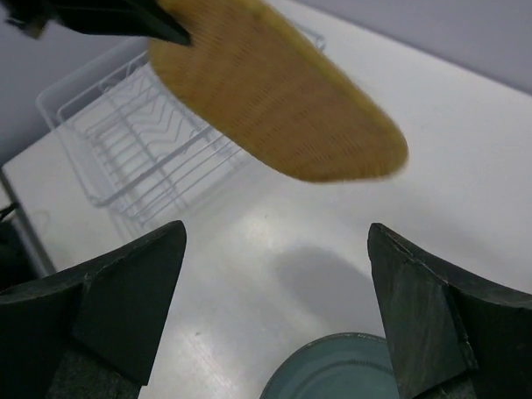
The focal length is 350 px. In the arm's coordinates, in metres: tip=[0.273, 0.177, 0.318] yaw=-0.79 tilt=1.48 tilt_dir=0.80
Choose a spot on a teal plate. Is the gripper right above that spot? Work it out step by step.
Teal plate: at (347, 366)
Spot straight below the gripper: (332, 348)
Error right in the image ≈ 0.015 m
Error up in the image ≈ -0.018 m
Image right, in the arm's axes = (cos(yaw), sin(yaw)) = (cos(-0.79), sin(-0.79)) = (0.704, -0.710)
Image up, in the arm's axes = (-sin(yaw), cos(yaw)) = (0.710, 0.704)
Move = error right × image right + error up × image up = 0.015 × (0.704, -0.710) + (-0.018) × (0.710, 0.704) = (-0.002, -0.023) m
Goal = tip + move = (0.273, 0.177) + (-0.002, -0.023) = (0.271, 0.154) m
Length of the move = √((-0.002)² + (-0.023)²) = 0.023 m
Lined up (within 0.02 m)? 0.023 ≥ 0.02, so no
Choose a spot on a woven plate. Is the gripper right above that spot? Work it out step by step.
Woven plate: at (250, 74)
Spot straight below the gripper: (332, 348)
Error right in the image ≈ -0.023 m
Error up in the image ≈ 0.123 m
Image right, in the arm's axes = (cos(yaw), sin(yaw)) = (cos(-0.79), sin(-0.79)) = (0.704, -0.710)
Image up, in the arm's axes = (-sin(yaw), cos(yaw)) = (0.710, 0.704)
Move = error right × image right + error up × image up = -0.023 × (0.704, -0.710) + 0.123 × (0.710, 0.704) = (0.071, 0.103) m
Goal = tip + move = (0.273, 0.177) + (0.071, 0.103) = (0.344, 0.280) m
Length of the move = √(0.071² + 0.103²) = 0.125 m
Lined up (within 0.02 m)? 0.125 ≥ 0.02, so no
